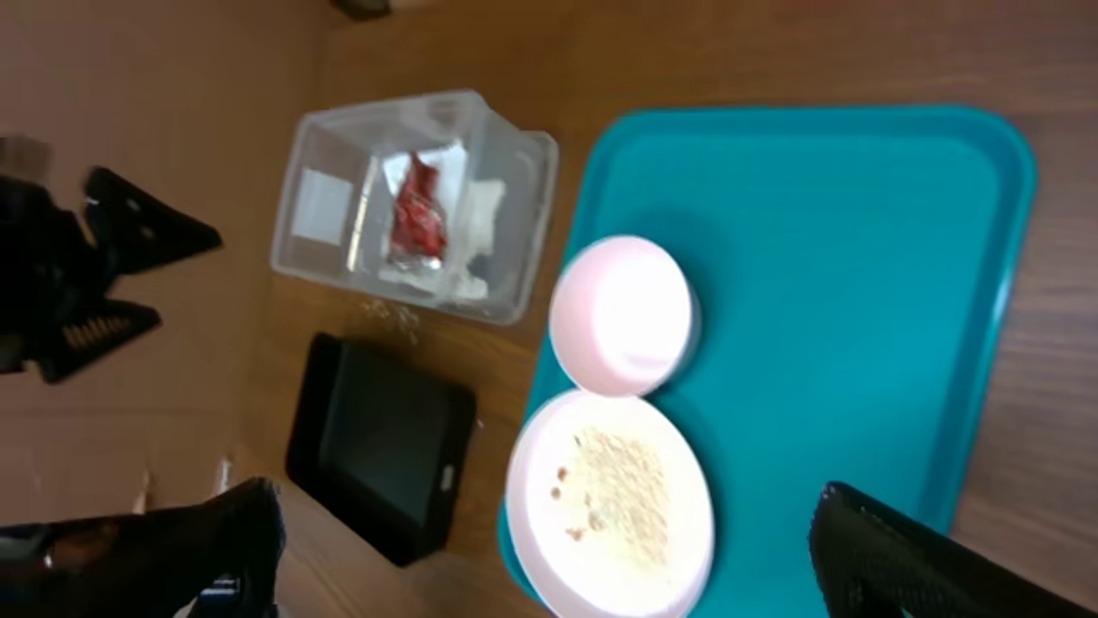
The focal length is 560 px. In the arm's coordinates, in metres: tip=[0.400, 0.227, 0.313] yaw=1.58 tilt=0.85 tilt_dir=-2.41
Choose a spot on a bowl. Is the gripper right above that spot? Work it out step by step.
Bowl: at (623, 308)
Spot straight below the gripper: (853, 437)
Gap right in the image: about -0.153 m
Gap up in the image: about 0.095 m
Image right, in the arm's axes = (cos(yaw), sin(yaw)) = (cos(1.58), sin(1.58)) = (-0.009, 1.000)
Image up, in the arm's axes = (-sin(yaw), cos(yaw)) = (-1.000, -0.009)
Move = gap right * image right + gap up * image up = -0.153 * (-0.009, 1.000) + 0.095 * (-1.000, -0.009) = (-0.094, -0.154) m
Goal = tip + move = (0.400, 0.227) + (-0.094, -0.154) = (0.306, 0.073) m
Distance to move = sqrt((-0.094)^2 + (-0.154)^2) = 0.180 m
Lined up (within 0.02 m)? 0.180 >= 0.02, so no
